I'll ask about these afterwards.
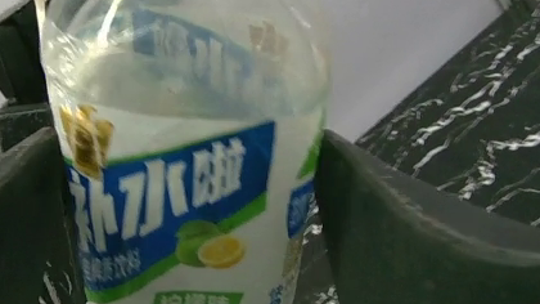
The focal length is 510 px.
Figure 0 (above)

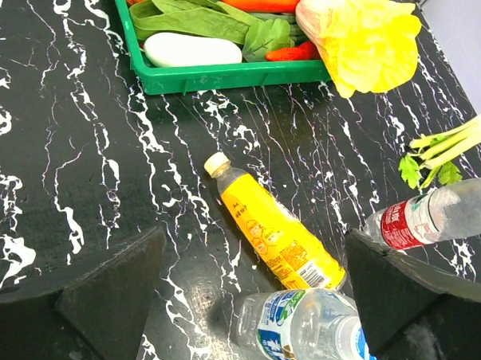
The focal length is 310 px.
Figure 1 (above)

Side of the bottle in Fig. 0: left.
